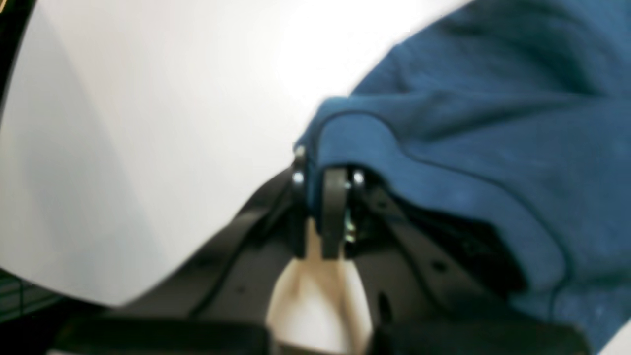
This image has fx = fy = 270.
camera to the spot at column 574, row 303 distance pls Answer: Around 12.4 centimeters.
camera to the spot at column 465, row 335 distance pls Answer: Around 4.0 centimeters.
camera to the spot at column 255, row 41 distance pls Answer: Around 17.0 centimeters.
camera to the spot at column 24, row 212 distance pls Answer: Around 18.1 centimeters.
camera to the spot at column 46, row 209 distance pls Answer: Around 17.9 centimeters.
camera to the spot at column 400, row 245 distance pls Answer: Around 6.9 centimeters.
